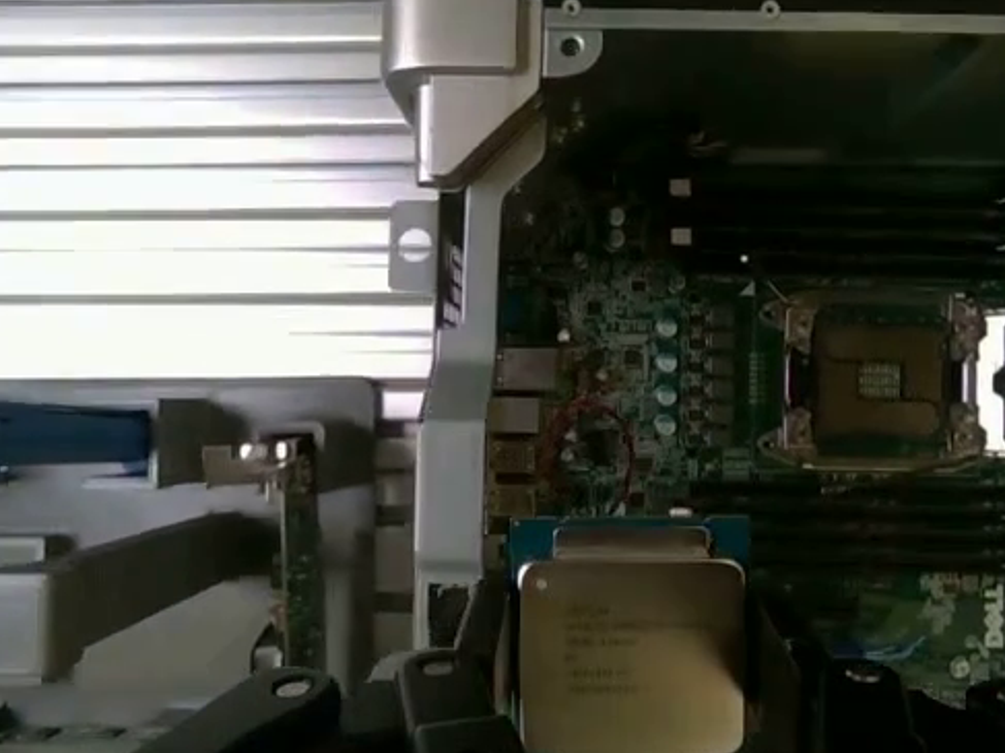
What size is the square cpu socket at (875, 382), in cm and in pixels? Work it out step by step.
Physical size ≈ 7.5 cm
Opposite edges: (789, 380), (964, 385)
Apparent size = √((964 − 789)² + (385 − 380)²) = 175 px
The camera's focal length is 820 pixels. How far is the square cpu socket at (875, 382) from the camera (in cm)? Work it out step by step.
Depth = focal length × physical size ÷ apparent size = 820 × 7.5 ÷ 175 = 35.1 cm
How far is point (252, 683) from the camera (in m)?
0.098
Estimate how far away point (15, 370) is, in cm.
37.8
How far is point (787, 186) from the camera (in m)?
0.356
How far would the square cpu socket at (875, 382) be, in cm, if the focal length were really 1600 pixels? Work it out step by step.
Depth = focal length × physical size ÷ apparent size = 1600 × 7.5 ÷ 175 = 68.6 cm
